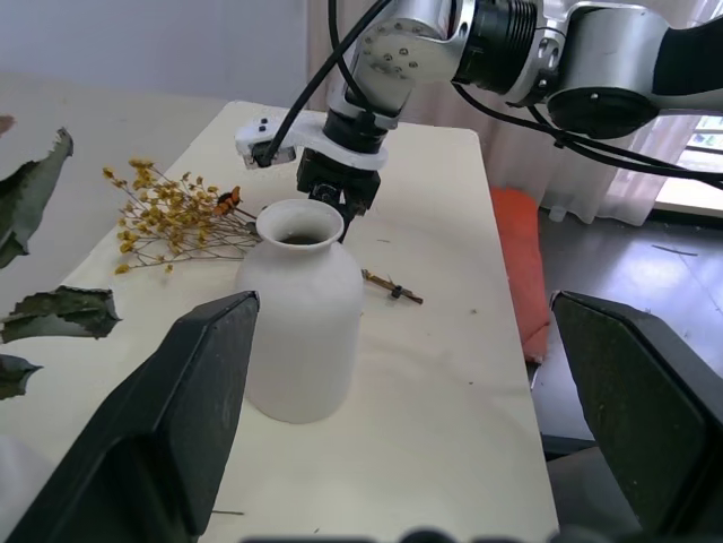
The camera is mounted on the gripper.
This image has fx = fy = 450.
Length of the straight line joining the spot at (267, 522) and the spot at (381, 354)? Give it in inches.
5.6 in
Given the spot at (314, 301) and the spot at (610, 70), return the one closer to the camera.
the spot at (314, 301)
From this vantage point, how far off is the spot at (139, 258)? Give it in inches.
16.1 in
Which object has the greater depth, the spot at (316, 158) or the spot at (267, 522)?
the spot at (316, 158)
